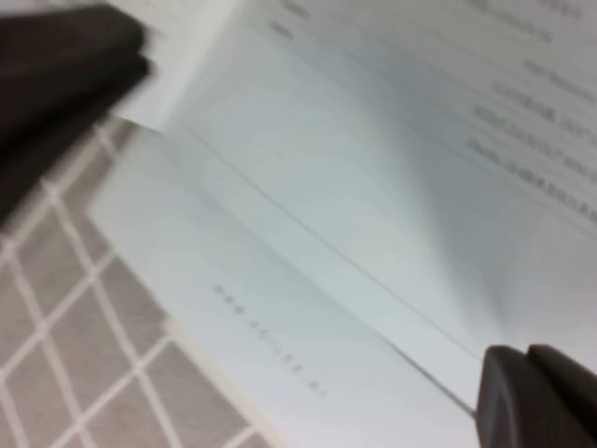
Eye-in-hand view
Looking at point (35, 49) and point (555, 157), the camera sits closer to point (35, 49).
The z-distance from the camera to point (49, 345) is 10 in.
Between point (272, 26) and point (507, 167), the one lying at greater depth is point (272, 26).
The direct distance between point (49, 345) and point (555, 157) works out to 9 in.
